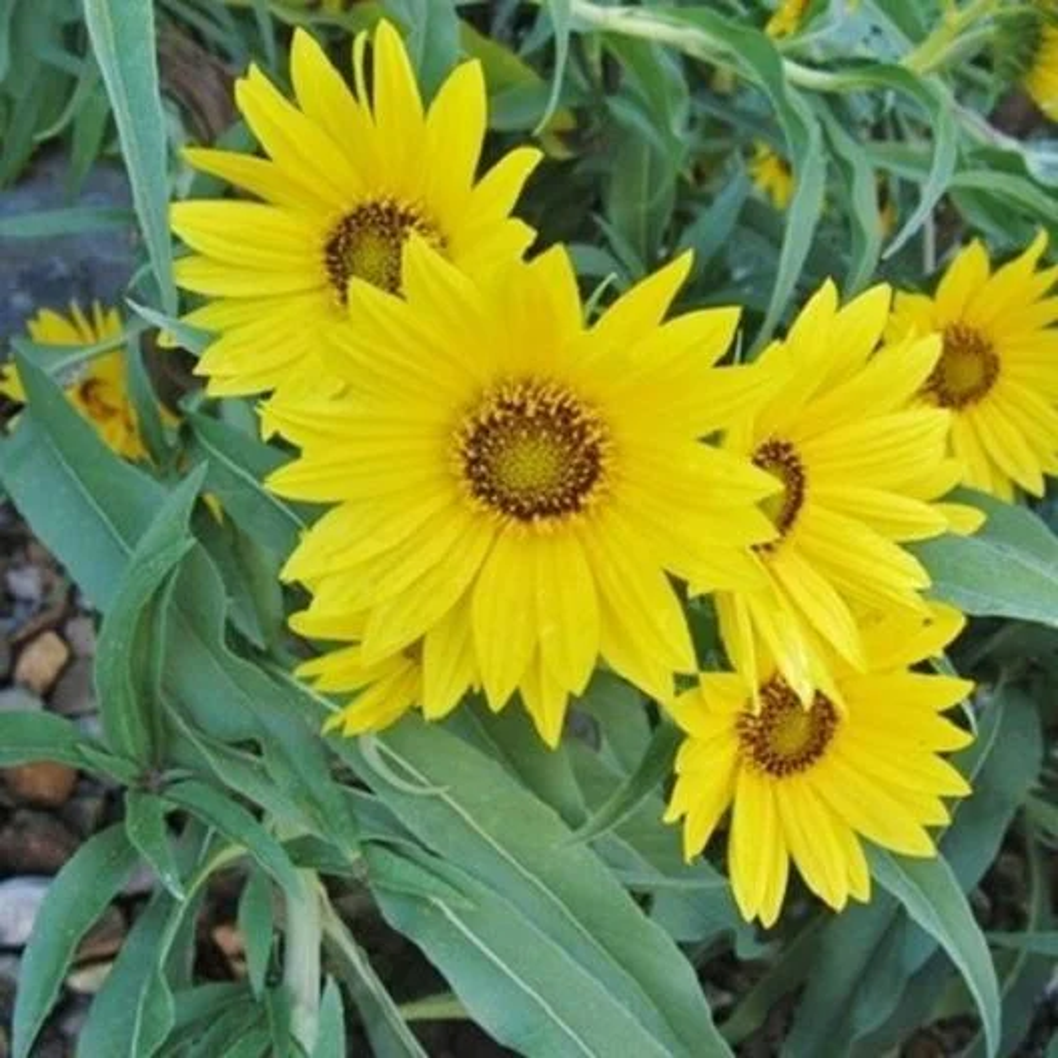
- Find the distance between the large yellow flower seen at (523, 483) and the brown flower center seen at (534, 451). No need to be exact.
- 10 mm
- How far away from the viewer does the green stem seen at (303, 958) sit?
1. 65 mm
2. 626 mm
3. 295 mm
4. 139 mm
- 2
- Guess how far the green leaf seen at (137, 630) is from the lens.
1. 273 mm
2. 127 mm
3. 1277 mm
4. 591 mm
- 4
- Let me know the depth of the brown flower center seen at (534, 451).
1. 262 mm
2. 562 mm
- 2
- Give me the range from the camera to the point at (888, 848).
1. 628 mm
2. 367 mm
- 1
- What's the distance between the blurred yellow flower seen at (822, 768) and the green stem seen at (303, 958)?
1. 92 mm
2. 25 mm
3. 48 mm
4. 174 mm
- 1
